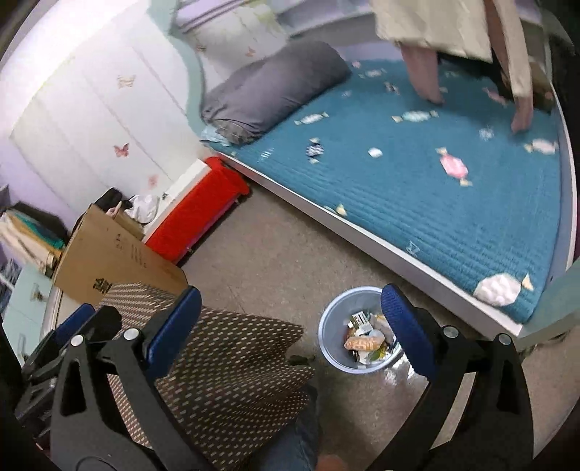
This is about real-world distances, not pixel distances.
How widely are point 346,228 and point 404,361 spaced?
1.755ft

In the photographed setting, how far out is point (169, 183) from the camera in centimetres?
154.1

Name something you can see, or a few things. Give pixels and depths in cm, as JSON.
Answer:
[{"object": "red box", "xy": [195, 214], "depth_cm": 141.1}, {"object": "trash", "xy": [364, 342], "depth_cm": 60.7}, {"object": "bed", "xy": [435, 202], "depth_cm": 44.7}]

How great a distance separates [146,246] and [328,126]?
1.29 metres

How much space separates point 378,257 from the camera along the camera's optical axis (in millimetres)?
581

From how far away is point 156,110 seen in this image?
124.1 centimetres

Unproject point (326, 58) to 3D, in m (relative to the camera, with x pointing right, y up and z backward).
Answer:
(0.206, 0.971, -1.046)

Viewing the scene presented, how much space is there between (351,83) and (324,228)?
87.1 centimetres

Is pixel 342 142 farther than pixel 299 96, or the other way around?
pixel 299 96

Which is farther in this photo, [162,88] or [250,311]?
[162,88]

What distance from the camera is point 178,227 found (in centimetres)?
137.0

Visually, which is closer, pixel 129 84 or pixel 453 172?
pixel 453 172

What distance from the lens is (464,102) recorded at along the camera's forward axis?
22.75 inches

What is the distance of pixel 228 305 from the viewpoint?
1.12 m

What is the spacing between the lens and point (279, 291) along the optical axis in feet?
3.41

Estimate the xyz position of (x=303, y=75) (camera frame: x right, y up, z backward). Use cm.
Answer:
(6.8, 82.1, -104.1)

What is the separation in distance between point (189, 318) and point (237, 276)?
1.18m

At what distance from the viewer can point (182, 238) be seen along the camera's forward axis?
1.42 meters
